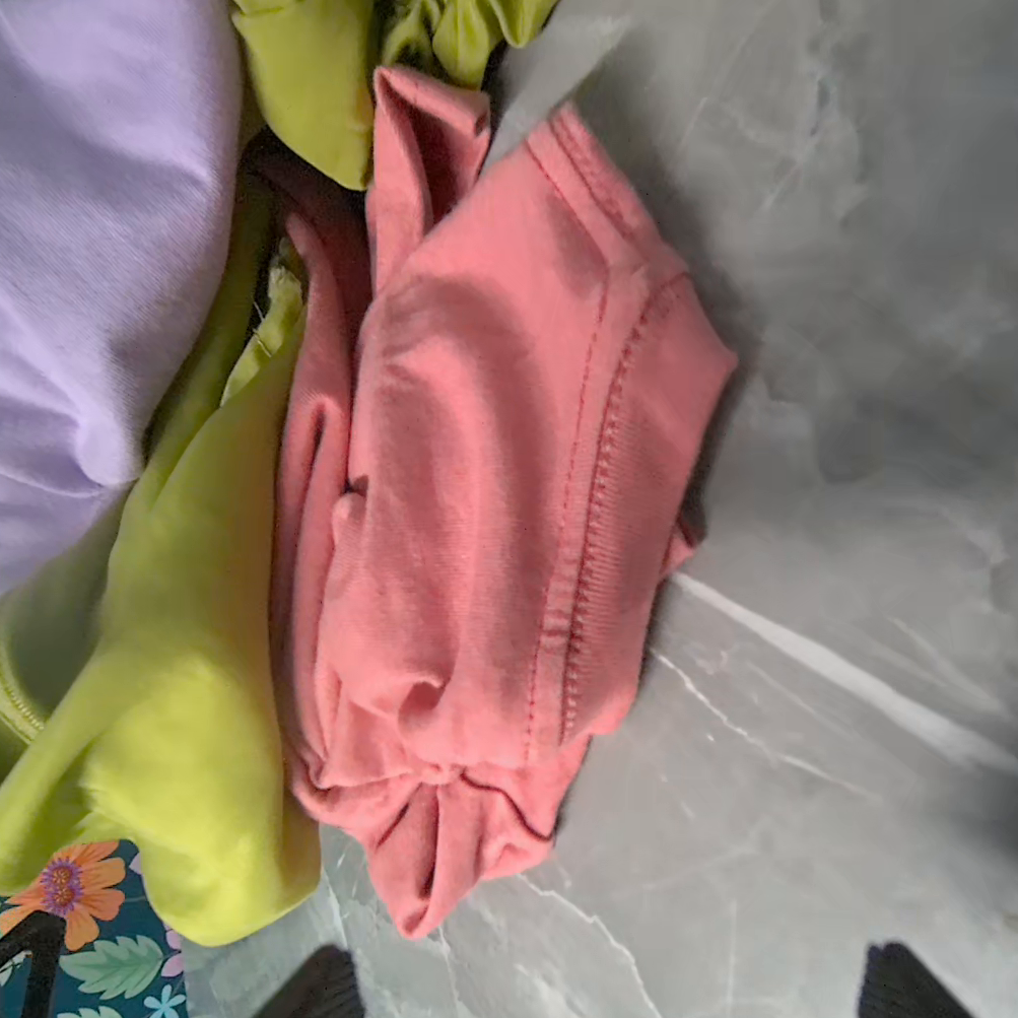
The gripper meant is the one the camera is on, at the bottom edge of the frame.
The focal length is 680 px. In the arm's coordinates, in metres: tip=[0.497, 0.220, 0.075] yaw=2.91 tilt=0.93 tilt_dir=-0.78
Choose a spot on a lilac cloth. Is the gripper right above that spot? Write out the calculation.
Lilac cloth: at (14, 137)
Where the gripper would land: (814, 862)
Gap right in the image ≈ -0.143 m
Gap up in the image ≈ 0.147 m
Image right, in the arm's axes = (cos(yaw), sin(yaw)) = (cos(2.91), sin(2.91)) = (-0.973, 0.230)
Image up, in the arm's axes = (-sin(yaw), cos(yaw)) = (-0.230, -0.973)
Move = gap right × image right + gap up × image up = -0.143 × (-0.973, 0.230) + 0.147 × (-0.230, -0.973) = (0.105, -0.176) m
New position = tip + move = (0.497, 0.220) + (0.105, -0.176) = (0.602, 0.044) m
Distance to move = √(0.105² + (-0.176)²) = 0.205 m
Lined up (within 0.02 m)? 0.205 ≥ 0.02, so no
